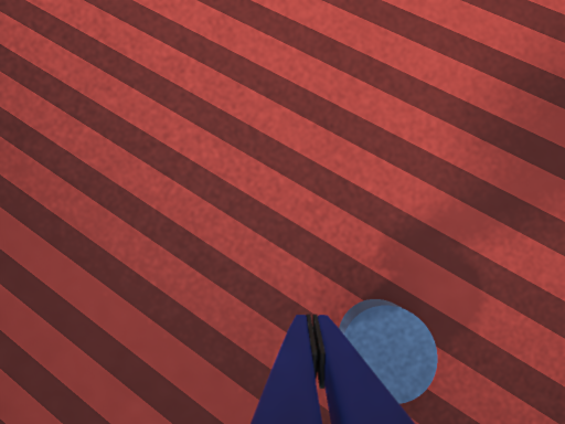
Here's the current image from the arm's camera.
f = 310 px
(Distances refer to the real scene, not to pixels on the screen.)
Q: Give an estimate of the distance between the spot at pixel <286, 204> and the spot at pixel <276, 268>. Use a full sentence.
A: The distance separating the spot at pixel <286, 204> and the spot at pixel <276, 268> is roughly 3.0 cm.
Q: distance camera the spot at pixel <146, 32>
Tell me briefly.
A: The spot at pixel <146, 32> sits 16.9 cm from the camera.
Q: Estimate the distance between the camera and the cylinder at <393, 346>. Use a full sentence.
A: The camera is separated from the cylinder at <393, 346> by 11.1 cm.
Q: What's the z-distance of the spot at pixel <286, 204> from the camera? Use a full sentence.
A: The spot at pixel <286, 204> lies at roughly 14.5 cm from the camera.
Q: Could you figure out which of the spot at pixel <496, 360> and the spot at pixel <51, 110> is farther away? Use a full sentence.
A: Looking at the spot at pixel <496, 360> and the spot at pixel <51, 110>, the one further back is the spot at pixel <51, 110>.
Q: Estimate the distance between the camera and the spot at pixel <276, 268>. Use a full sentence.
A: From where the picture was taken, the spot at pixel <276, 268> is about 14.1 cm away.
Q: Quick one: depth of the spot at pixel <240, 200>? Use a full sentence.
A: Relative to the camera, the spot at pixel <240, 200> sits at a depth of 14.8 cm.
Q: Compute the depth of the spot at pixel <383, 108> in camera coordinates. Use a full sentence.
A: The spot at pixel <383, 108> has a depth from the camera of 14.8 cm.
